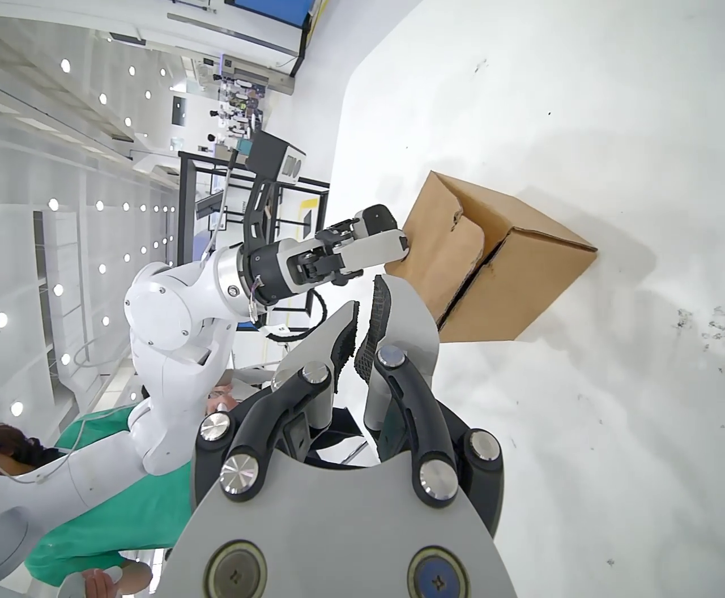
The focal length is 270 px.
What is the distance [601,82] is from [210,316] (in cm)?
35.3

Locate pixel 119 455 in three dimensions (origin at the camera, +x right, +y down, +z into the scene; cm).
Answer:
(-35.4, 24.8, 40.1)

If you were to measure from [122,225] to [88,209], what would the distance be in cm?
69.1

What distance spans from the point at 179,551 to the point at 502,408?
0.23 m

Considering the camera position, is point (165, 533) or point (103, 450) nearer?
point (103, 450)

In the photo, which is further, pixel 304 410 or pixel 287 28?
pixel 287 28

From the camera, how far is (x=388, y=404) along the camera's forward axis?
0.08 metres

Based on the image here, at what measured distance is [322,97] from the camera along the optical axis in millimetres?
2722

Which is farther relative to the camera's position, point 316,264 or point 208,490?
point 316,264

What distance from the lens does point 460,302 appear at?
0.15 m

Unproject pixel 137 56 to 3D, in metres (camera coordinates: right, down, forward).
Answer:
(-3.351, -3.747, 3.952)

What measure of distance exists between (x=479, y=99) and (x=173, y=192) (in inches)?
257.92

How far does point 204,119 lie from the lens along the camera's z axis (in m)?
4.57

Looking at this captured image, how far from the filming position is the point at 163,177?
5.02 meters

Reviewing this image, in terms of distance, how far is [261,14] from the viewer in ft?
9.71

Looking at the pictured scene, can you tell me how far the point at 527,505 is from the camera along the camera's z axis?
0.19 meters

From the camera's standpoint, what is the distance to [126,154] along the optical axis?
4.63m

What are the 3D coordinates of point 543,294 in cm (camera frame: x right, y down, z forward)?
(12.5, 0.1, 17.2)

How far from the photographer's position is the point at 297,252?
23.4 cm

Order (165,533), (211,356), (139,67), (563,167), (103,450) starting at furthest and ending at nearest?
(139,67) → (165,533) → (103,450) → (211,356) → (563,167)

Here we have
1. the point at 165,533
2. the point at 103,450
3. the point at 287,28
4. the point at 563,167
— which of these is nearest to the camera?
the point at 563,167

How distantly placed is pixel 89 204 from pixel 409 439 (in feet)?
19.95

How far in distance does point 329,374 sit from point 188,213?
138.0 cm
